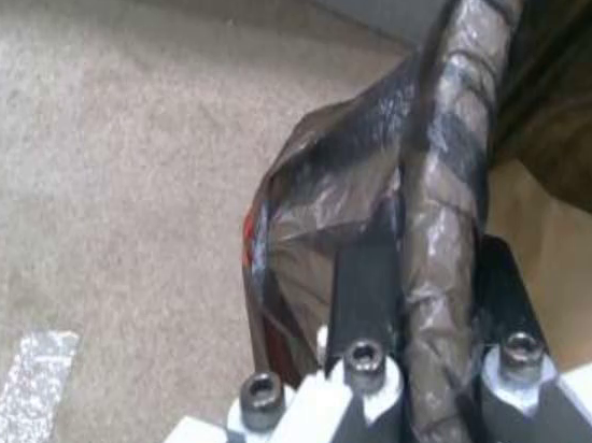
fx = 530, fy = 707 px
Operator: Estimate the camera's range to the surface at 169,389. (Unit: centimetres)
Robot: roughly 47.5 centimetres
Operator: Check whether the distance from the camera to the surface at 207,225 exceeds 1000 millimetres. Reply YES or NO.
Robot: NO
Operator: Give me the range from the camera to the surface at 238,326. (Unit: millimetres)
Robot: roughly 502 millimetres
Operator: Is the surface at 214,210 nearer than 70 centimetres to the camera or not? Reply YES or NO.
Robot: YES
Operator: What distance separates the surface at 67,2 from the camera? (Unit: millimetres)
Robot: roughly 651 millimetres
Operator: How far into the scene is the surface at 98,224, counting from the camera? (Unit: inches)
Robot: roughly 21.2 inches
